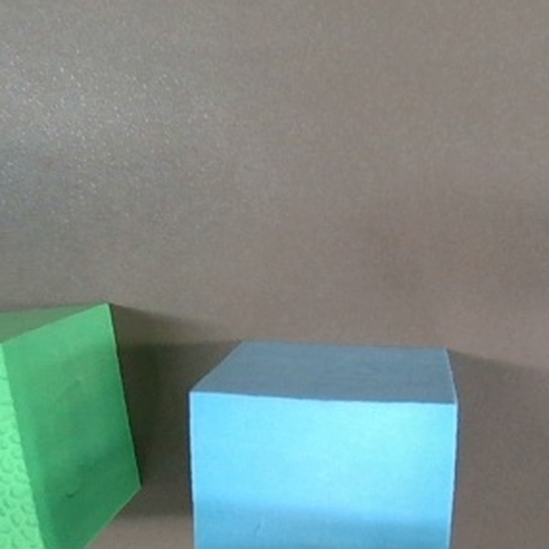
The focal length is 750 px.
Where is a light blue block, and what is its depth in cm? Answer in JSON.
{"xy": [321, 511], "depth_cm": 17.2}
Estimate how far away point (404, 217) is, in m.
0.213
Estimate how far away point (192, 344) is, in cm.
22.6
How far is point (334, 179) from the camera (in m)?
0.212
